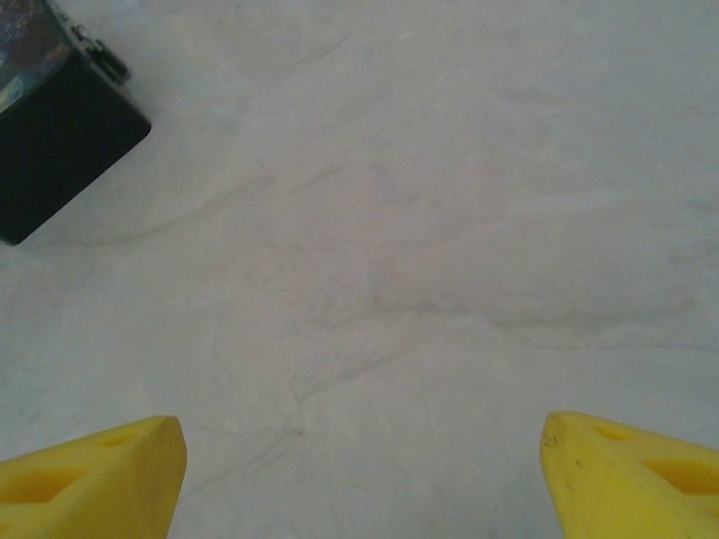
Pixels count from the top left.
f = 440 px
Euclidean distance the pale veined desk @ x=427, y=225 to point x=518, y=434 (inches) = 4.9
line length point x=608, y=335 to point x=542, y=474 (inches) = 2.8
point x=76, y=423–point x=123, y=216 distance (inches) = 6.6
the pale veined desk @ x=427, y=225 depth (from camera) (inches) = 10.5
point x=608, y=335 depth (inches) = 8.2
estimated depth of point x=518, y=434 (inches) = 8.0
